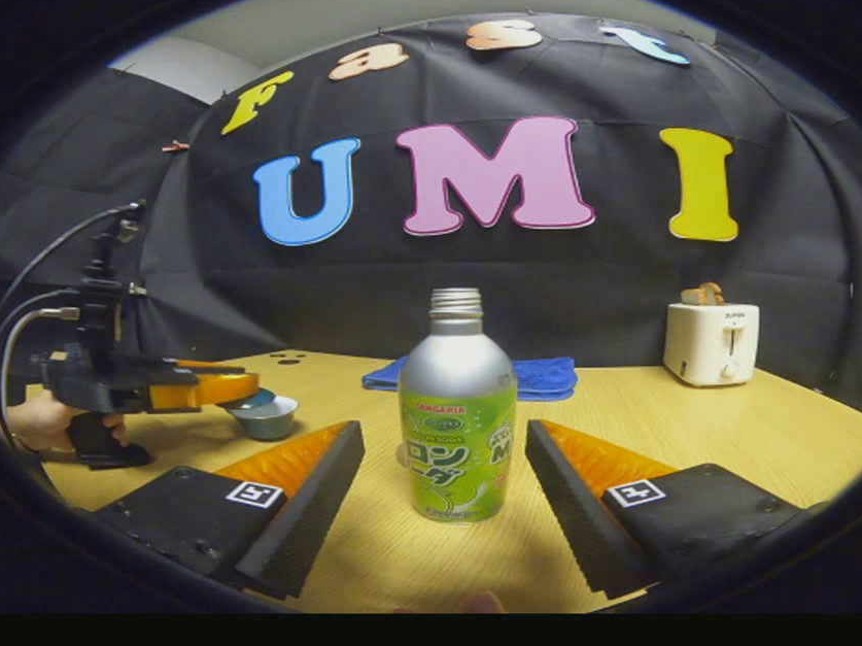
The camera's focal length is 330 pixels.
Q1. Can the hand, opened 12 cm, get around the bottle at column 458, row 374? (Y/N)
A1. Y

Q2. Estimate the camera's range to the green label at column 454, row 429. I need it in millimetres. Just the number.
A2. 173

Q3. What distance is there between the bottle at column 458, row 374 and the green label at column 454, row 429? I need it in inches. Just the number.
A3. 1.4

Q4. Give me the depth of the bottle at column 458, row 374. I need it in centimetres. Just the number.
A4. 17.6

